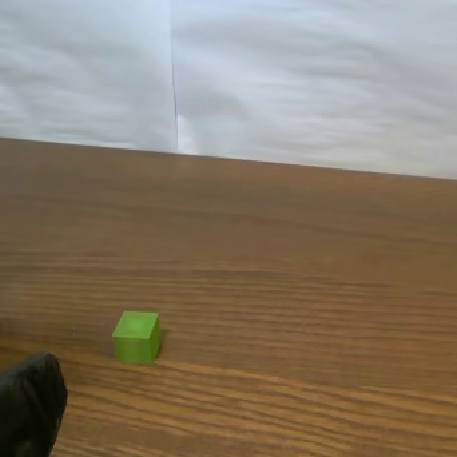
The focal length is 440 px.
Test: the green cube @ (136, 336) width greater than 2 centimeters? yes
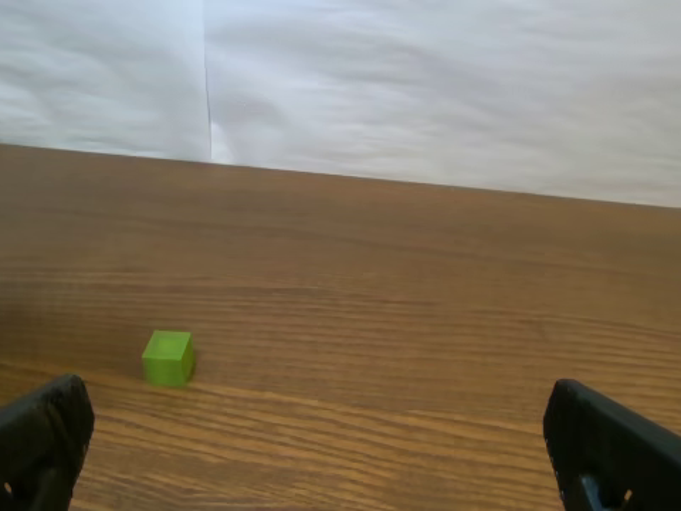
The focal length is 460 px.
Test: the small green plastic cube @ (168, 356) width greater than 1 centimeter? yes
